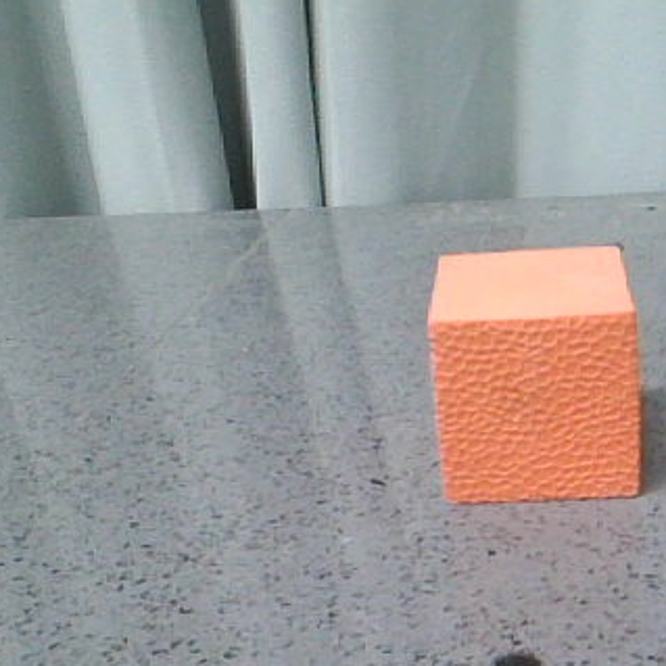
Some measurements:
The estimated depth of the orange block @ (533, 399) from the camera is 30 centimetres.
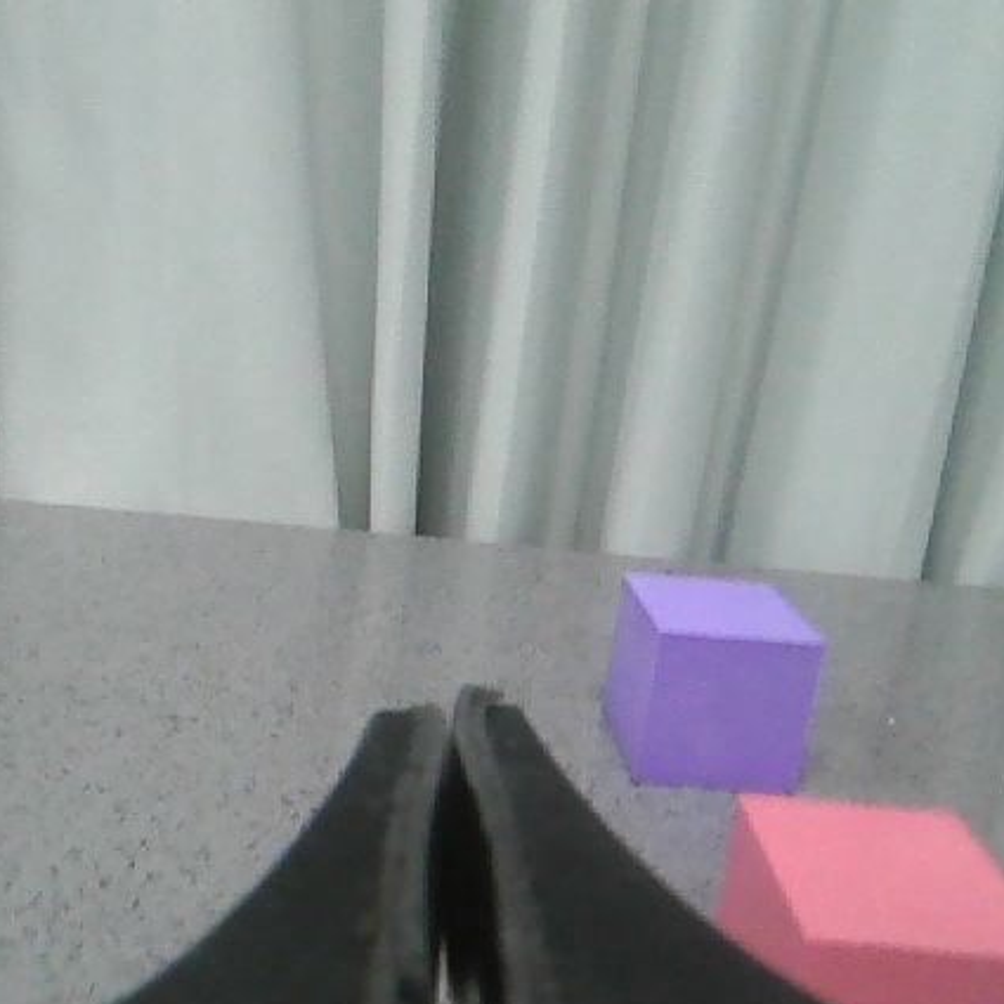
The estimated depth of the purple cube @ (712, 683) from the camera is 42 centimetres.
